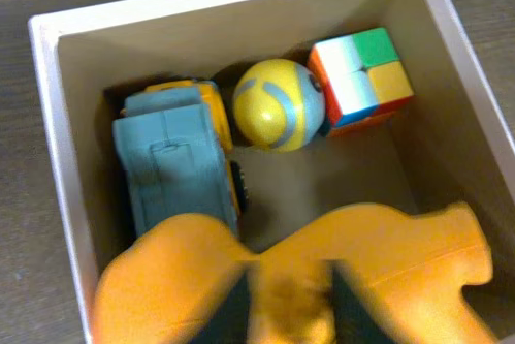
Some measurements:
From the camera's view, to catch the cube at x=356, y=66 before it topples sideways into the yellow ball, put the support on its right or left side?
left
Say the cube at x=356, y=66 is blown leftward. Does it drift toward the middle or the edge of the image?
the middle
